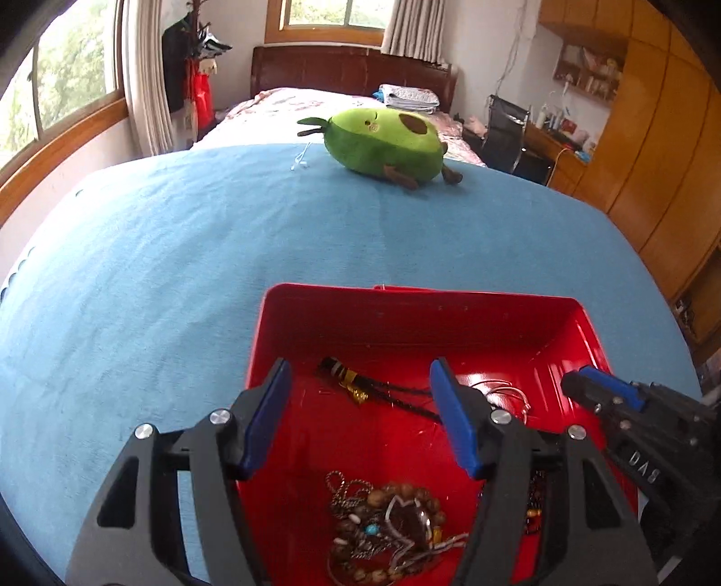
<question>Compare the depth of the red box seen at 406,316 and the surface at 525,214. Which is farther?</question>
<answer>the surface at 525,214</answer>
<question>I want to know how far the green plush seen at 383,140 is from the camera.</question>
<answer>12.9 in</answer>
<question>Can you see whether the blue bedspread seen at 180,271 or the surface at 173,319 is farther from the camera?</question>
<answer>the blue bedspread seen at 180,271</answer>
<question>Please report the distance between the lens and the surface at 503,395.</question>
<answer>7.8 in</answer>
<question>For this image, determine the depth of the surface at 565,170.</question>
<answer>61.5 in</answer>
<question>Please report how much more distance separates the camera from the surface at 321,168 than from the surface at 374,459.</question>
<answer>8.8 in</answer>
